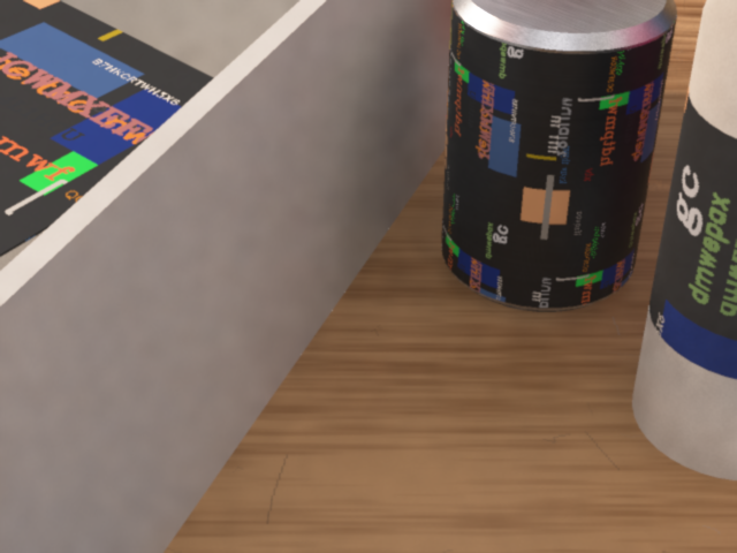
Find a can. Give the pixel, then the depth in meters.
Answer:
(551, 145), 0.384 meters

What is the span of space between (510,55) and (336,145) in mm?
66

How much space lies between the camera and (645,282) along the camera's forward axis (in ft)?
1.46

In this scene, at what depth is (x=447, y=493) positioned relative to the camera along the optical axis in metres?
0.36

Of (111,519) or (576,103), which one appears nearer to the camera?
(111,519)

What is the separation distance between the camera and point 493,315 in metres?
0.43

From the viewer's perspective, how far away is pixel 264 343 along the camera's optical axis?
1.235 feet

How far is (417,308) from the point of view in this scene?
43.2cm

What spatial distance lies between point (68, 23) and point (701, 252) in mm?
238

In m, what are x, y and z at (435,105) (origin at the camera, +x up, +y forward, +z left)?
(0.072, 0.495, -0.028)

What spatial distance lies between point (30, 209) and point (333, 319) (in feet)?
0.42

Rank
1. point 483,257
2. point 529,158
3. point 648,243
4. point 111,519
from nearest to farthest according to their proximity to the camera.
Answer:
point 111,519 < point 529,158 < point 483,257 < point 648,243

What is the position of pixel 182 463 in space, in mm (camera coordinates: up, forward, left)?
(-54, 339, 53)

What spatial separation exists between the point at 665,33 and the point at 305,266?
13.9cm

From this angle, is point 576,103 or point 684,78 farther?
point 684,78

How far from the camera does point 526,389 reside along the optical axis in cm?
39.6

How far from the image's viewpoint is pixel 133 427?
1.000ft

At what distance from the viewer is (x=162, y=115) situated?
1.273 feet
